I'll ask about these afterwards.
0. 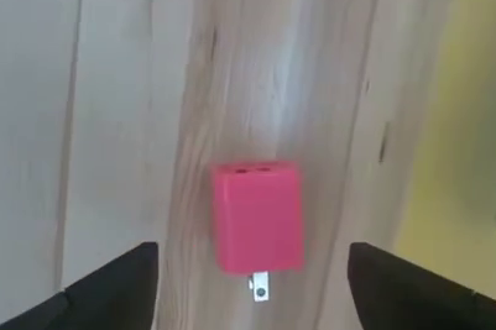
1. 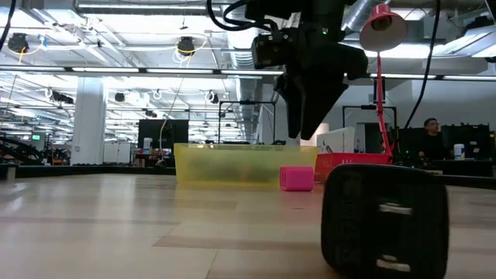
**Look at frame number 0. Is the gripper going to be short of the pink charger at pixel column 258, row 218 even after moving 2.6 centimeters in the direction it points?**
yes

